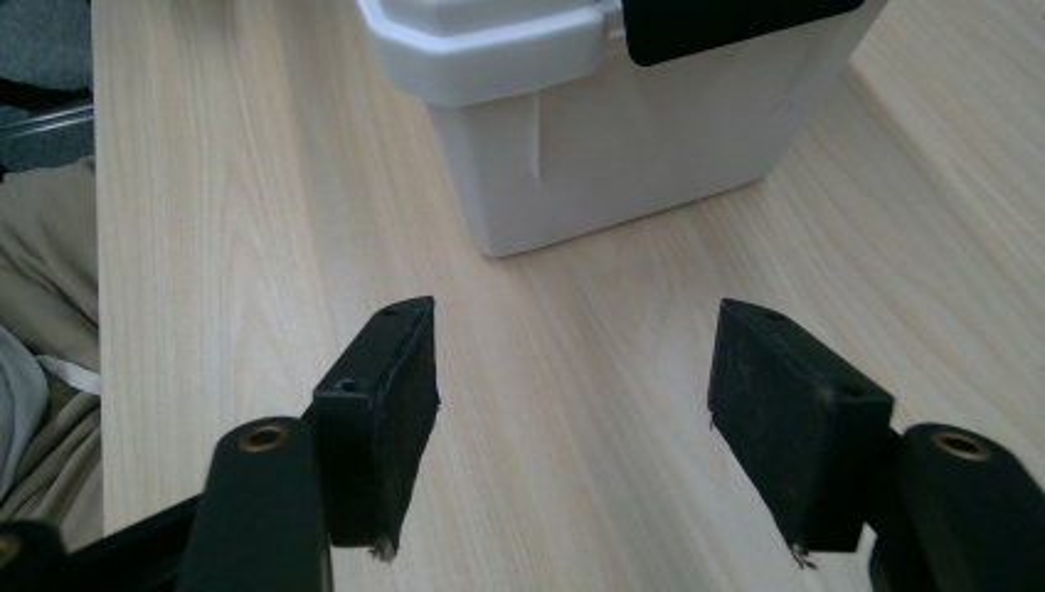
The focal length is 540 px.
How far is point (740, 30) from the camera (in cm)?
13.1
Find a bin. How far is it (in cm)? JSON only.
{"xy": [590, 139], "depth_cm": 18.9}
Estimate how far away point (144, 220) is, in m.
0.273
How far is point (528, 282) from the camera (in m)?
0.253
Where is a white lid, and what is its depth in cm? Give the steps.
Position in the image: (467, 53)
Edges: (375, 53), (602, 53)
Size in pixels = 602 - 375 = 227 px
True size: about 5.8 cm
Distance from the camera = focal length * true size / size in pixels = 540 * 5.8 / 227 = 13.8 cm
